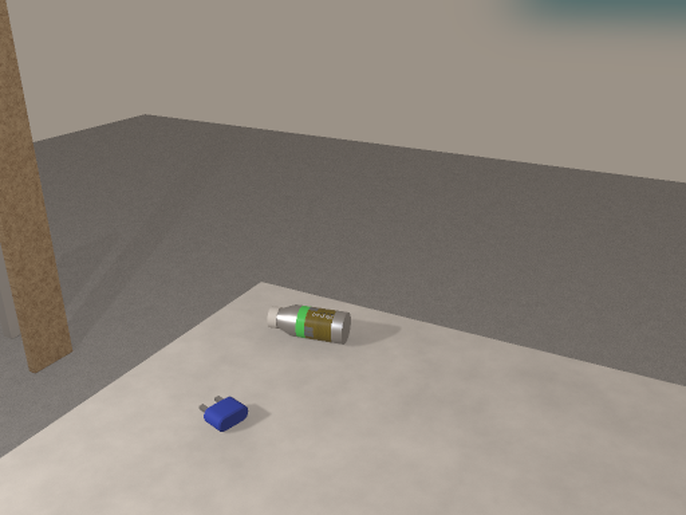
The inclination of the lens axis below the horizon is 24°.
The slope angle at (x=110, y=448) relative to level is 0°.
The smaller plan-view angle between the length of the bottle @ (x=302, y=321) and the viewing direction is 73°.
